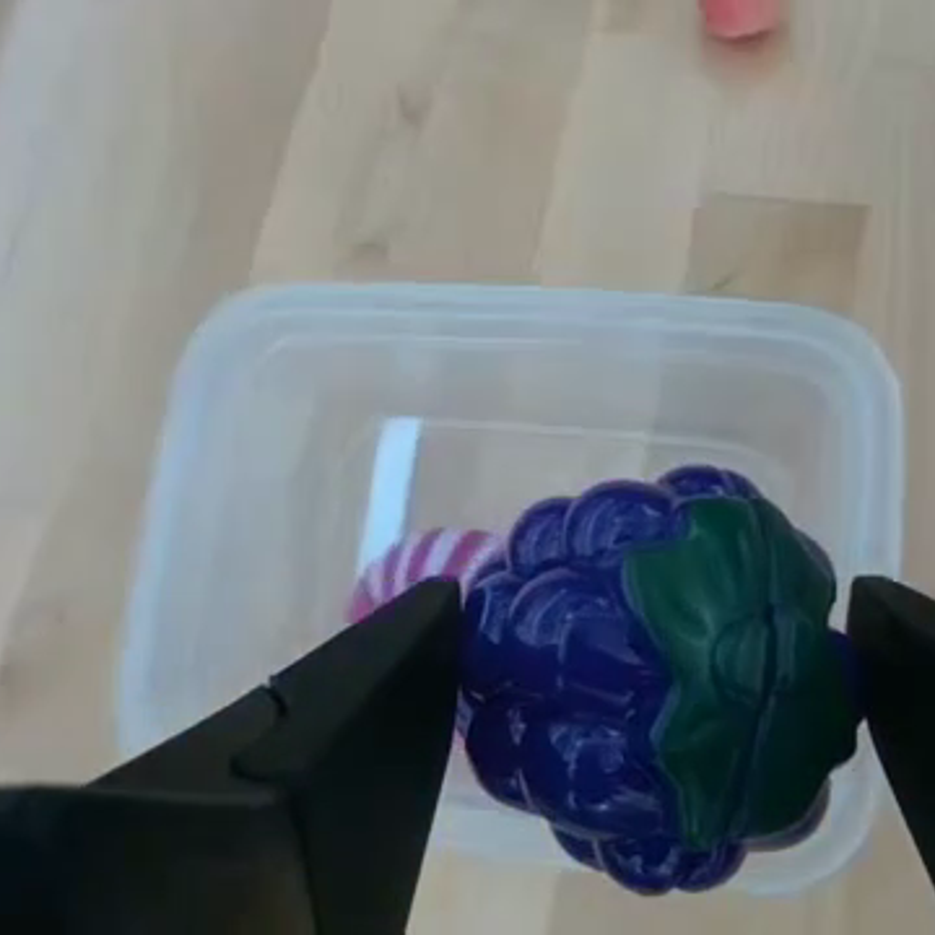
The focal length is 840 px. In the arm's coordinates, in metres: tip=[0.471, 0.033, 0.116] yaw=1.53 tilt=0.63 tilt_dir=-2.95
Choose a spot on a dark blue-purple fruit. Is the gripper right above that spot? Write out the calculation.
Dark blue-purple fruit: pixel (648, 679)
Where the gripper would land: (666, 621)
Offset right in the image ≈ -0.001 m
Offset up in the image ≈ -0.008 m
Image right, in the arm's axes = (cos(yaw), sin(yaw)) = (cos(1.53), sin(1.53)) = (0.041, 0.999)
Image up, in the arm's axes = (-sin(yaw), cos(yaw)) = (-0.999, 0.041)
Move = offset right × image right + offset up × image up = -0.001 × (0.041, 0.999) + (-0.008) × (-0.999, 0.041) = (0.008, -0.001) m
Target = tip + move = (0.471, 0.033) + (0.008, -0.001) = (0.479, 0.032) m
Length of the move = √(0.008² + (-0.001)²) = 0.008 m
Lined up (within 0.02 m)? 0.008 < 0.02, so yes
